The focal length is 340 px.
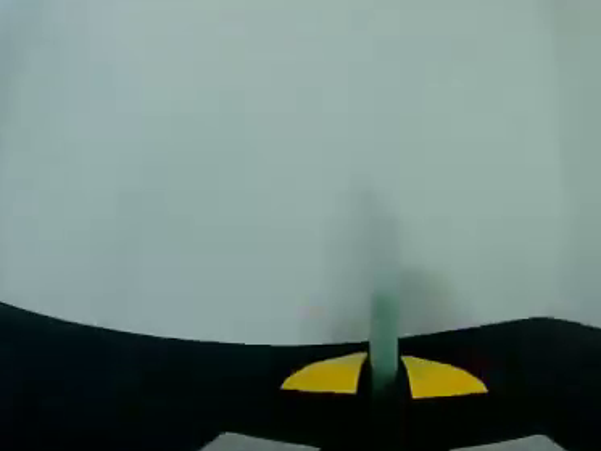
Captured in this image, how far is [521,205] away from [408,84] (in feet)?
1.207

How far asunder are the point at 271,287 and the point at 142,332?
0.219m

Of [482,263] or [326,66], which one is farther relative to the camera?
[482,263]

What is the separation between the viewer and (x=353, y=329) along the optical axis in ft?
1.795

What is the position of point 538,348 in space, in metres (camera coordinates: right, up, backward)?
(0.392, -0.225, -0.452)

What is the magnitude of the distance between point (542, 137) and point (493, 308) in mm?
421

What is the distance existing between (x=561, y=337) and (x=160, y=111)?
799mm

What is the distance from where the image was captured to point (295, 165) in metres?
0.507

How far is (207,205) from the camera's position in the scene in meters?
0.481

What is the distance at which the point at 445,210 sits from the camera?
577mm

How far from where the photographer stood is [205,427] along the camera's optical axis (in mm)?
268

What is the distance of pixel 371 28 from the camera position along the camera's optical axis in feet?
1.695

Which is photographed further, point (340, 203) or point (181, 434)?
point (340, 203)

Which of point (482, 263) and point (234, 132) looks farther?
point (482, 263)

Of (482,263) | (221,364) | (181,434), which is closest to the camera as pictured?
(181,434)

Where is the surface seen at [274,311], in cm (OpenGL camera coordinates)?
(-4.3, -13.1, -51.4)

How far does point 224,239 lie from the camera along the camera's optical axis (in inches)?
19.28

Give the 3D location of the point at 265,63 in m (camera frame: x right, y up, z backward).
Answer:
(-0.065, 0.243, -0.482)

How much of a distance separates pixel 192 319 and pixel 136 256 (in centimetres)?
12.3

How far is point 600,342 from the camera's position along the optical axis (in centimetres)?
42.9

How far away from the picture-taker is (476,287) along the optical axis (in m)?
0.608

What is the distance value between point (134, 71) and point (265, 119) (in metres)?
0.225

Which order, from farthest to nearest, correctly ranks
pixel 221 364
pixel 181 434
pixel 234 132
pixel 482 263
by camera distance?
pixel 482 263, pixel 234 132, pixel 221 364, pixel 181 434
